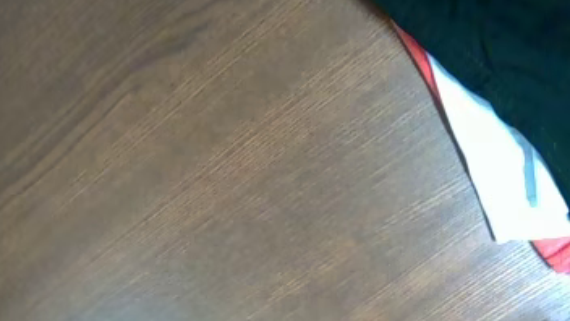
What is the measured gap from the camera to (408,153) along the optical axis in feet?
1.180

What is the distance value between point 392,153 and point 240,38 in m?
0.126

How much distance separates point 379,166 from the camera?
1.189 ft

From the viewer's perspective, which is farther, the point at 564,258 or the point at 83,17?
the point at 564,258

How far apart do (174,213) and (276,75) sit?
12.2cm

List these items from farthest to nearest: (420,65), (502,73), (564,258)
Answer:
1. (564,258)
2. (420,65)
3. (502,73)

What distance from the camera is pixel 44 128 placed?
359 mm

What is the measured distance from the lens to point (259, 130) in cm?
35.7

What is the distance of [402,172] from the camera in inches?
14.30

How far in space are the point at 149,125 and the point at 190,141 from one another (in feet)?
0.099

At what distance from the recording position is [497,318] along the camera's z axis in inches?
15.40

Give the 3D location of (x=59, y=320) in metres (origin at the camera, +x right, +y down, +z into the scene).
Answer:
(-0.181, 0.128, 0.401)

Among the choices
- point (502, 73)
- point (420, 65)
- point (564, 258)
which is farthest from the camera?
point (564, 258)

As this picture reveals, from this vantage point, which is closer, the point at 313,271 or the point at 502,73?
the point at 502,73

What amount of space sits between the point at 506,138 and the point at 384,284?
5.08 inches

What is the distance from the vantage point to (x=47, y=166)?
0.366m

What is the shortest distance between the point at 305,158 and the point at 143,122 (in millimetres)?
114

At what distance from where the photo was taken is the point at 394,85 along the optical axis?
0.348 metres

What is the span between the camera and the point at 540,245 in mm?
371

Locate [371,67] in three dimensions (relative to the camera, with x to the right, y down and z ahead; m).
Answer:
(0.054, -0.059, 0.345)

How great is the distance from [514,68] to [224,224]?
0.209 metres

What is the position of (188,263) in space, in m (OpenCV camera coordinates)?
(-0.072, 0.077, 0.385)
